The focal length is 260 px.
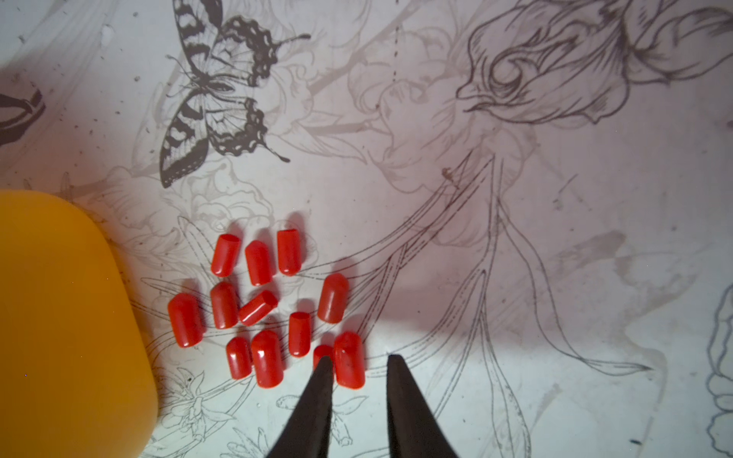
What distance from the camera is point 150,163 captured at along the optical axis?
0.12m

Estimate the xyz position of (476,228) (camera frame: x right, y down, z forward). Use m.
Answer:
(0.045, 0.002, 0.099)

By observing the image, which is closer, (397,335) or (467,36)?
(467,36)

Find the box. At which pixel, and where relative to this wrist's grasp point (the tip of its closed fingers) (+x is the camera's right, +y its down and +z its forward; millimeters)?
(59, 318), offset (-124, -15, 10)

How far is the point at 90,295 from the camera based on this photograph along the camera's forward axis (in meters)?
0.12

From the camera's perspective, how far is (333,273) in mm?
114

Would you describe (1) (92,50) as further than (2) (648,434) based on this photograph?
Yes

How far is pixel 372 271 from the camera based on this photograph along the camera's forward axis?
110 millimetres

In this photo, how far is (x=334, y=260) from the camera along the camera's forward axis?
4.44 inches

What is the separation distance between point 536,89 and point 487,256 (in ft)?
0.19

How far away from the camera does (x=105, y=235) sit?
5.36 inches

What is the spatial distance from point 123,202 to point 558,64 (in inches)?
7.73

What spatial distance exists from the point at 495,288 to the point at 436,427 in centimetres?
5.6

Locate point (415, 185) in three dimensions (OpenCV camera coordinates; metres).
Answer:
(0.022, -0.014, 0.101)

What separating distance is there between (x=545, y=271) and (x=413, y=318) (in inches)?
2.09

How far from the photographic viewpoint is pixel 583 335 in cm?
9.8

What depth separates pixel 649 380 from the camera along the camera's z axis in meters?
0.10
